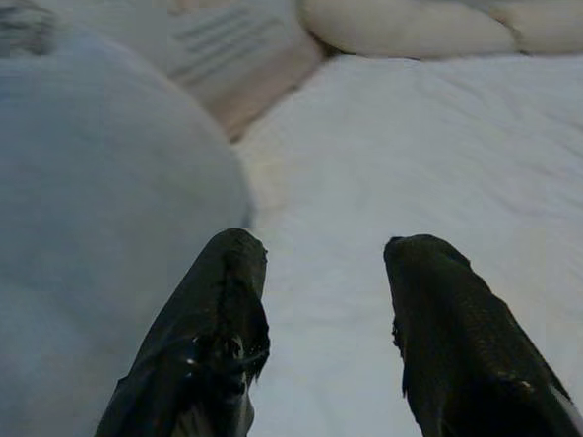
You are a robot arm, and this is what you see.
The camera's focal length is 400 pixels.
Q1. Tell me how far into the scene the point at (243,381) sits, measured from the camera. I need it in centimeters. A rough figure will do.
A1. That's 7 cm.

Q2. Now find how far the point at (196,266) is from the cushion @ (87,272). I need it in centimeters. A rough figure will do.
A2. About 23 cm, straight-line.

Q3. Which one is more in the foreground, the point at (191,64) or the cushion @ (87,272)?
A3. The nearer one is the cushion @ (87,272).

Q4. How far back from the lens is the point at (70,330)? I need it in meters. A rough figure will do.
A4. Depth: 0.26 m.

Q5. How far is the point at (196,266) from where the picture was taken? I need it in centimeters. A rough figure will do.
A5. Around 8 cm.

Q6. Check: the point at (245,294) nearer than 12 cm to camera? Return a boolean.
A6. True

